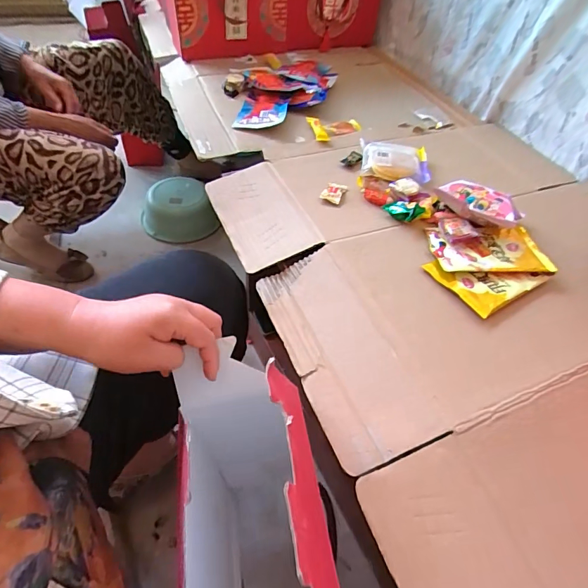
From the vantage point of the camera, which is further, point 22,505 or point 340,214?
point 340,214

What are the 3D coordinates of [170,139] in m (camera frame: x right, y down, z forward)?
(-0.389, -0.486, 1.243)

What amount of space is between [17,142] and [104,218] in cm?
41.9

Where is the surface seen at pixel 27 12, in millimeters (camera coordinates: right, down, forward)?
(-1404, -1482, 2076)

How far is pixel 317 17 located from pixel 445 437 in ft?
3.559

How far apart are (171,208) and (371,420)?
3.181 ft

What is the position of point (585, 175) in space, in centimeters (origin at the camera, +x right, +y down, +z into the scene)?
(53.2, -21.6, 71.9)

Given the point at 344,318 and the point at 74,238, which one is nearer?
the point at 344,318

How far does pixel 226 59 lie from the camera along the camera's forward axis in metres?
0.975

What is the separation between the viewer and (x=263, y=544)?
737 mm

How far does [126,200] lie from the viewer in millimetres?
1212

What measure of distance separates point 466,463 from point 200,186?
43.28 inches

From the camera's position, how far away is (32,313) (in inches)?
12.66

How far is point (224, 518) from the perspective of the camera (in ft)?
1.645

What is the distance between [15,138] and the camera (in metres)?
0.764

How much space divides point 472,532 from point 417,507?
0.049 metres

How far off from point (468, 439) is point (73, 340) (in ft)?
1.228

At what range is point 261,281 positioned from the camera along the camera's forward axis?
21.16 inches

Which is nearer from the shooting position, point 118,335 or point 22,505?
point 22,505

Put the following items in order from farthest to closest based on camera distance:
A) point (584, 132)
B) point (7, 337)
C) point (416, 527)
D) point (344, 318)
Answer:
point (584, 132), point (344, 318), point (416, 527), point (7, 337)

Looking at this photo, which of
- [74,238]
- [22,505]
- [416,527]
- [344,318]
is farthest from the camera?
[74,238]

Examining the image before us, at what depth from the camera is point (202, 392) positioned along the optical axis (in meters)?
0.401

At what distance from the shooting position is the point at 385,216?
600 mm
